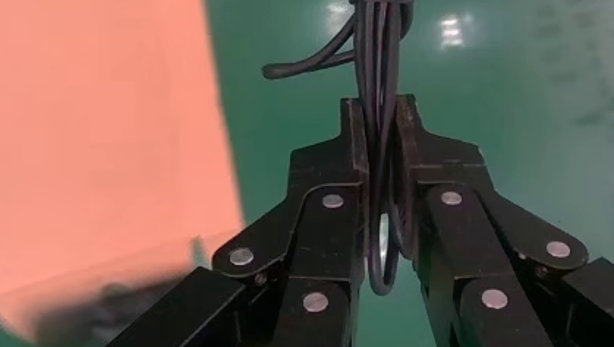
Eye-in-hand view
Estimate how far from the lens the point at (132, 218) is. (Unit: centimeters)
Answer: It's about 52.5 centimeters away.
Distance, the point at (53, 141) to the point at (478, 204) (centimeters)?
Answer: The distance is about 43.0 centimeters.
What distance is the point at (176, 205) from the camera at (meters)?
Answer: The point at (176, 205) sits about 0.557 meters away.
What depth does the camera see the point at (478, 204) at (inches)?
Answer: Roughly 4.4 inches.
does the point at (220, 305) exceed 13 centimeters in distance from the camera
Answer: no
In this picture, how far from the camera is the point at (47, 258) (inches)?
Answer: 19.0 inches from the camera.
